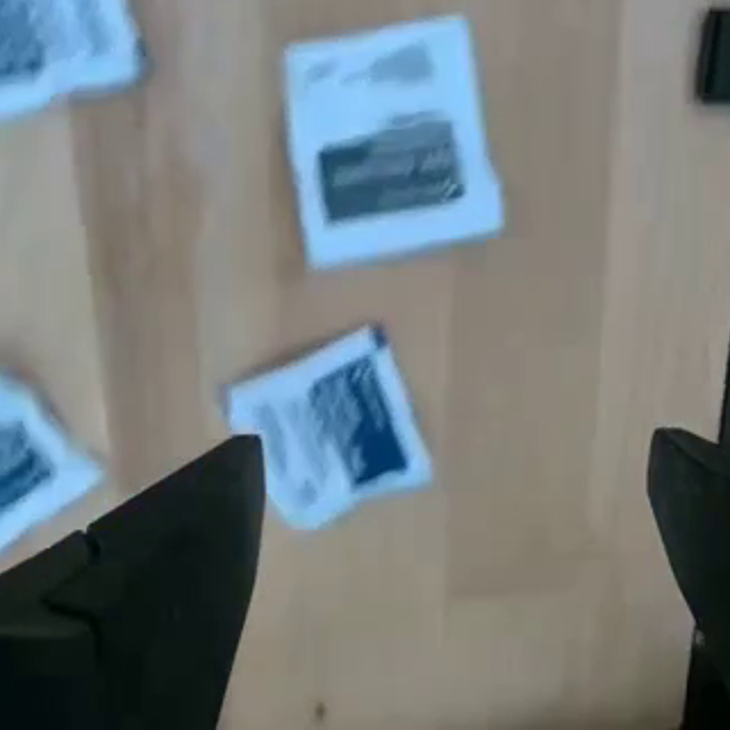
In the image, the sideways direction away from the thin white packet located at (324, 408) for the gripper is right.
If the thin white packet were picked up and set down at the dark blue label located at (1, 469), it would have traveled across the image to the left.
